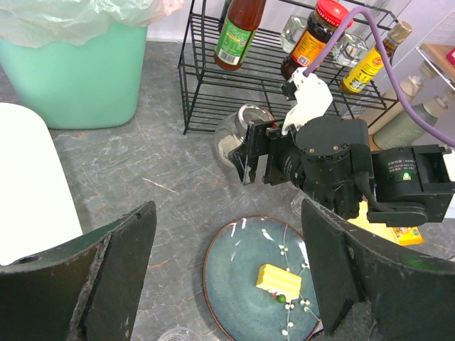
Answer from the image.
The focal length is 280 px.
Please state whether the red-lidded jar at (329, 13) is down or up from the yellow block at (274, 280) in the image frame.
up

If the dark bottle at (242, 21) is moved to line up with the still gripper, must that move be to the right? Yes or no?
no

Which way sideways should the red-lidded jar move so that it sits halfway across the photo horizontally?
left

How should the gripper move laterally to line up with the yellow block at (274, 280): to the right or to the left?
right

For moving the round teal glazed plate at (247, 312) to the red-lidded jar, state the direction in the image: up or down.
up

Taking the red-lidded jar as the fixed target, in which direction, right or left, must the round teal glazed plate at (247, 312) travel within the frame?
right

